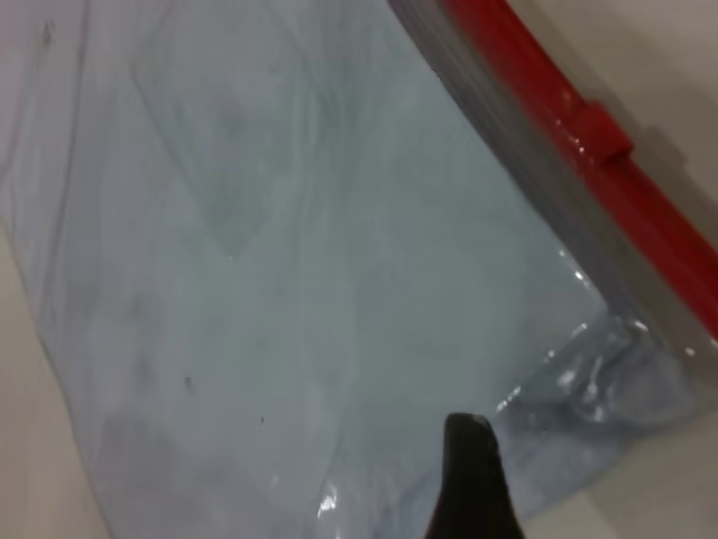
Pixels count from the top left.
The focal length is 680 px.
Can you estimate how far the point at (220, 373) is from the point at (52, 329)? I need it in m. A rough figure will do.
Around 0.11m.
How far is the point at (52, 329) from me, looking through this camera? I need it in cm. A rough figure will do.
Around 31cm.
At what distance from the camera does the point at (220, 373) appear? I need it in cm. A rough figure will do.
Around 24cm.
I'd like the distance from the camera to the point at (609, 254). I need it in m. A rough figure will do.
Around 0.16m.
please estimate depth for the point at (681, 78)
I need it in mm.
Around 147mm.
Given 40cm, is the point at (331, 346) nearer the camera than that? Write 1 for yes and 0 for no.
1
